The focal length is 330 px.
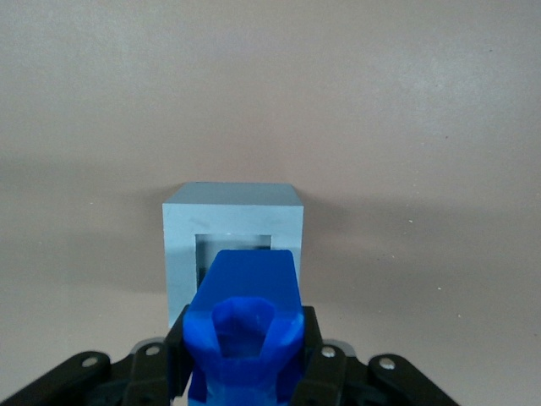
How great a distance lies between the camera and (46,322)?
30.3 cm

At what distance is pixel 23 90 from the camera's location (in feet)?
0.836

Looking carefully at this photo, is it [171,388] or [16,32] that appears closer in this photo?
[171,388]

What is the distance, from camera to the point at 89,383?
93 millimetres

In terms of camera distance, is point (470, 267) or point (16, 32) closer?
point (16, 32)

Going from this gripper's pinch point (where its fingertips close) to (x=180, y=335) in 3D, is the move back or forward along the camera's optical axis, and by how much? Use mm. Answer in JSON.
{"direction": "back", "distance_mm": 35}

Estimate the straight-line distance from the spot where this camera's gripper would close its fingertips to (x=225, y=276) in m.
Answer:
0.024

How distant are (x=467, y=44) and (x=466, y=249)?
0.603 feet

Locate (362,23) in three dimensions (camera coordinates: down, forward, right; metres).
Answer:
(-0.145, 0.259, 0.071)

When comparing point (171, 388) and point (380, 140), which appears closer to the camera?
point (171, 388)

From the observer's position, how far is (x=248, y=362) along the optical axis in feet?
0.386

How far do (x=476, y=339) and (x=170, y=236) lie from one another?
0.331 metres

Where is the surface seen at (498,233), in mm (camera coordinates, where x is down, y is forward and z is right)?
(28, 311, 216)

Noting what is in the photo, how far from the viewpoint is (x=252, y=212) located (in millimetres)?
210

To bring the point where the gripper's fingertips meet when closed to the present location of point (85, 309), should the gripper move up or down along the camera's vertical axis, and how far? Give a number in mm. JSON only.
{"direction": "down", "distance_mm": 47}

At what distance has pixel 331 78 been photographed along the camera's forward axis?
26.8 centimetres

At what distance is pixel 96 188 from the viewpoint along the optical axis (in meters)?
0.277

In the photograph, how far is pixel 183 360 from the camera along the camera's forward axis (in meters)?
0.117

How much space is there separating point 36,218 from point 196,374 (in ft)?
0.787

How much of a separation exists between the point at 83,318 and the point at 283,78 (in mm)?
285

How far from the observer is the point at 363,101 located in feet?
0.899

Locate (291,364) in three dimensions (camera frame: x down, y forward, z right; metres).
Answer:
(0.063, 0.126, 0.007)

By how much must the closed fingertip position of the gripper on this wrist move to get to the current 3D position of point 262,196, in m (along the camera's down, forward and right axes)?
(-0.058, 0.080, 0.001)

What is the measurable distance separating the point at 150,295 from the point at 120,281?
0.098 ft

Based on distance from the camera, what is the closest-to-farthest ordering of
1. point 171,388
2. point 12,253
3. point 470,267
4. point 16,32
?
1. point 171,388
2. point 16,32
3. point 12,253
4. point 470,267

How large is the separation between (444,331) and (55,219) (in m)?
0.388

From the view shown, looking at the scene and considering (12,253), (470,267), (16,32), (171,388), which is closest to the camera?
(171,388)
